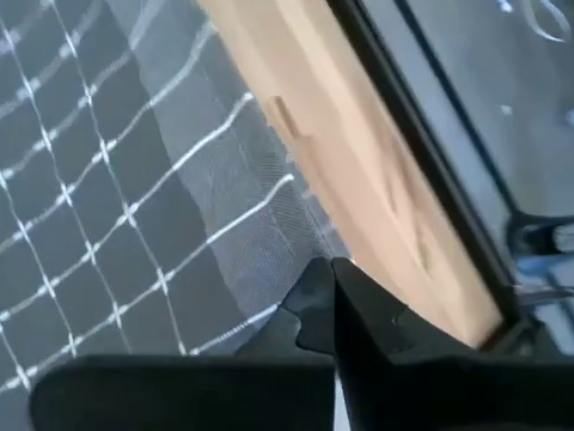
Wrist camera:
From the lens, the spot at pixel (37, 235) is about 210 millimeters away.
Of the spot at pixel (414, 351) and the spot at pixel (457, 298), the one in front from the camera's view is the spot at pixel (414, 351).
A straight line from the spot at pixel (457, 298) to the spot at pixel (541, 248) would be 1300 millimeters long.
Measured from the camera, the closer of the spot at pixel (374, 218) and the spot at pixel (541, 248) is the spot at pixel (374, 218).
